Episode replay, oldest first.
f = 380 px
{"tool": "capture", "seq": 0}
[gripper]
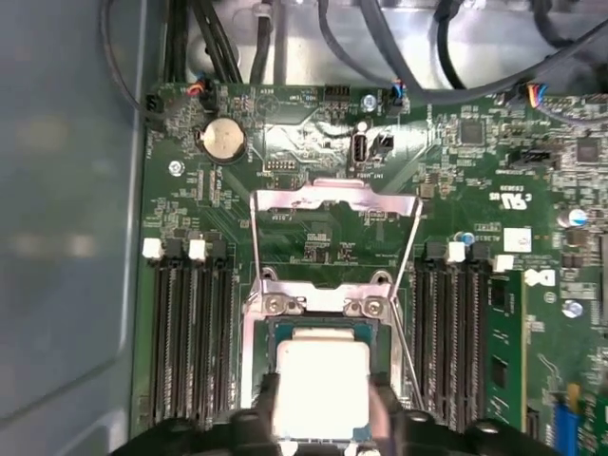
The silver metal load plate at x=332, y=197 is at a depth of 7.2 inches.
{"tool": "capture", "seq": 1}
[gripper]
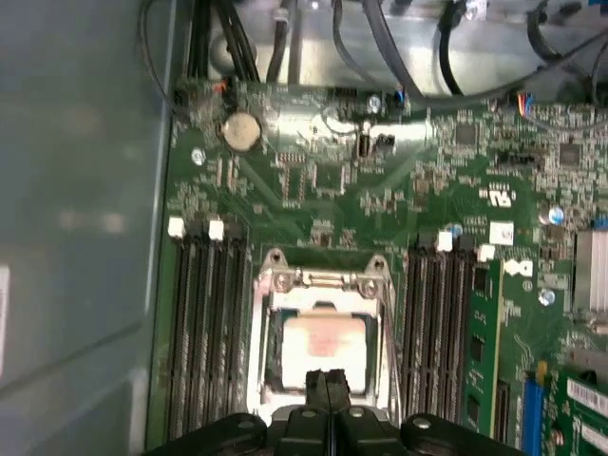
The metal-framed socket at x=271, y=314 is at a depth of 7.9 inches.
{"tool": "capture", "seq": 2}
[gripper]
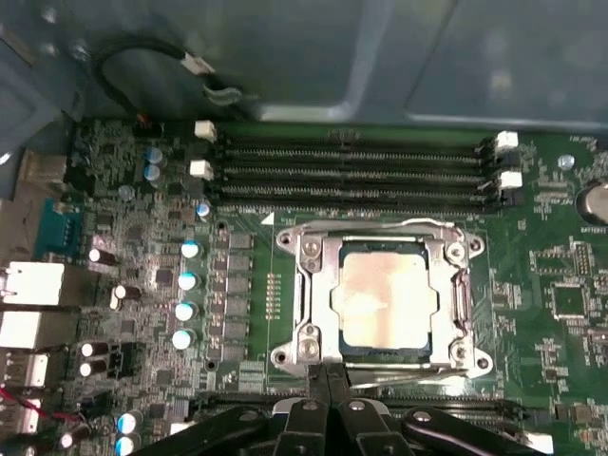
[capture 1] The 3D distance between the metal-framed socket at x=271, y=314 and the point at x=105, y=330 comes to 3.1 inches.
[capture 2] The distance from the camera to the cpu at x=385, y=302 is 6.8 inches.
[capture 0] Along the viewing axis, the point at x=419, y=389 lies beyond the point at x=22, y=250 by 2.6 inches.
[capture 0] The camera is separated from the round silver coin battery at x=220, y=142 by 7.1 inches.
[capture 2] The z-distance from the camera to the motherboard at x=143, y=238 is 7.3 inches.
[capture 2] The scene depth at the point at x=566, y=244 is 7.4 inches.
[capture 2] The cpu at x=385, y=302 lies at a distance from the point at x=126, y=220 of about 5.2 inches.
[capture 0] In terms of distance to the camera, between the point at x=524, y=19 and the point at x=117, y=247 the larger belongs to the point at x=524, y=19.
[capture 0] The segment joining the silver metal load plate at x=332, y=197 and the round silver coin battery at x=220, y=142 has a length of 2.4 inches.
